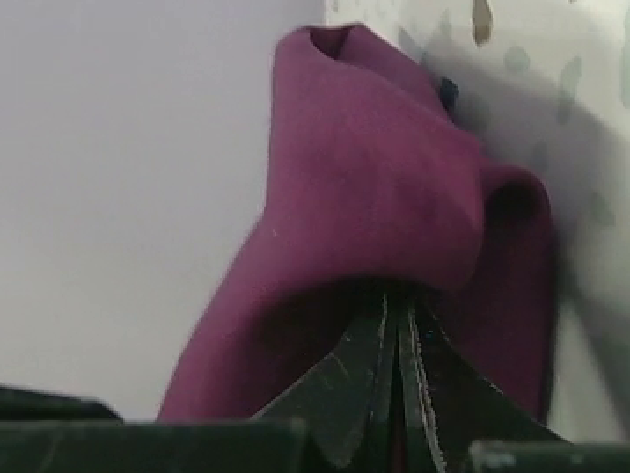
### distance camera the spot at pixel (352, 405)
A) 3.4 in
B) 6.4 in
A)

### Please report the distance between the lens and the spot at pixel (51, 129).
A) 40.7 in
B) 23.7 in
B)

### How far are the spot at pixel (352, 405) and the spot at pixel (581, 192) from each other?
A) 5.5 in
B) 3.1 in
B)

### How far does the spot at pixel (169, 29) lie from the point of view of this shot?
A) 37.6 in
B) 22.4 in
B)

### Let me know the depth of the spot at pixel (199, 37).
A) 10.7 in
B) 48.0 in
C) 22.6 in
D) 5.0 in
C)

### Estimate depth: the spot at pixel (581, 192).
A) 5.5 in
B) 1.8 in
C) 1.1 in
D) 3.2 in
A)

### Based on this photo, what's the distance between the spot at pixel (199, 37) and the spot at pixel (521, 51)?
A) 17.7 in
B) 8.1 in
A)

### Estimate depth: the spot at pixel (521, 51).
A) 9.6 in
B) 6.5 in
B)

